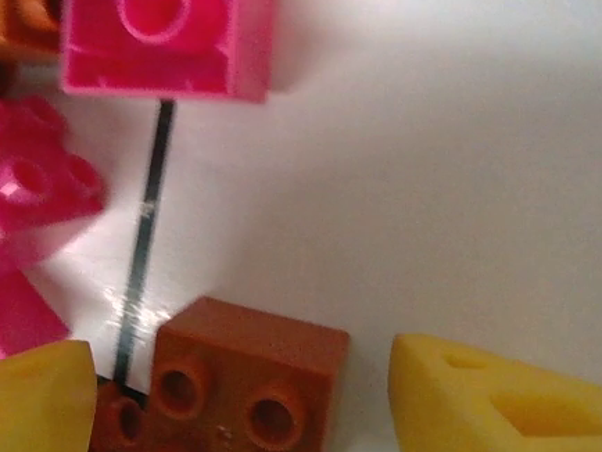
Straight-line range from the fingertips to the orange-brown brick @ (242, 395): 0.6 centimeters.
